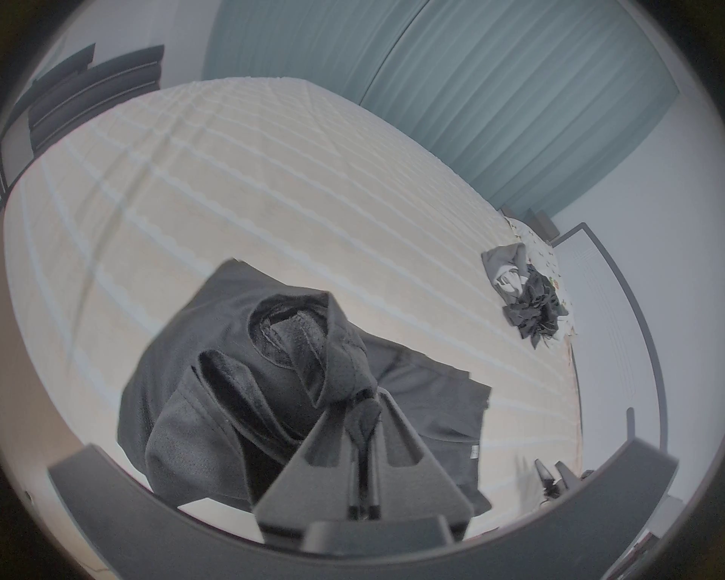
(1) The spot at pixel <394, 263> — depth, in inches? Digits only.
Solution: 12.4
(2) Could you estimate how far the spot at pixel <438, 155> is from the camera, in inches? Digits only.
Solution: 46.7
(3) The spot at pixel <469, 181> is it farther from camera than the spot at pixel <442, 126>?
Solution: Yes.
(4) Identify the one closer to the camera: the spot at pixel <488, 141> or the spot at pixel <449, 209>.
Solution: spot at pixel <449, 209>
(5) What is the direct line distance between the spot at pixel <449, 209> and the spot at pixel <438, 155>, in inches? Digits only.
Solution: 38.6
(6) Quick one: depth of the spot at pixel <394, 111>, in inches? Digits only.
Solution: 41.3
